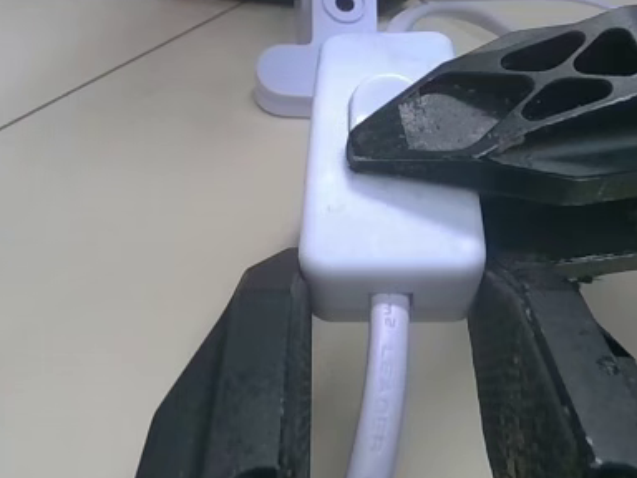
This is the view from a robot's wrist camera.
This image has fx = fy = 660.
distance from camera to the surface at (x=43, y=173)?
8.7 inches
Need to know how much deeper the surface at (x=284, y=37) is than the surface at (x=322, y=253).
9.1 inches
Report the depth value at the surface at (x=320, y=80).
4.1 inches
